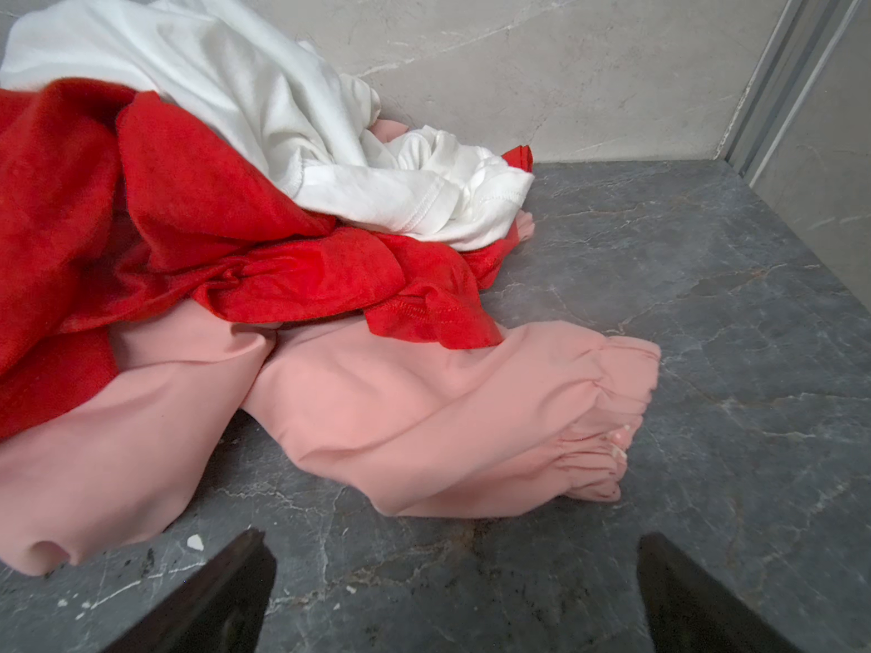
**Question:** Sideways direction to move the gripper toward the pale pink garment at x=84, y=485?
**Answer:** Left.

**Question:** Tell me whether the white cloth at x=429, y=188 has to head closer to the camera or farther from the camera to reach the red cloth at x=107, y=212.
**Answer:** Closer.

**Question:** Which direction, right or left, gets the white cloth at x=429, y=188 over to the red cloth at x=107, y=212?
**Answer:** Left.

**Question:** To get to the red cloth at x=107, y=212, does the pale pink garment at x=84, y=485 need to travel up or down in the frame?
**Answer:** Up.

**Question:** Down or up in the picture: which way must the pale pink garment at x=84, y=485 go to end up at the white cloth at x=429, y=188?
**Answer:** Up.

**Question:** Quick one: is the pale pink garment at x=84, y=485 farther from the lens than the white cloth at x=429, y=188, or closer?
**Answer:** Closer.

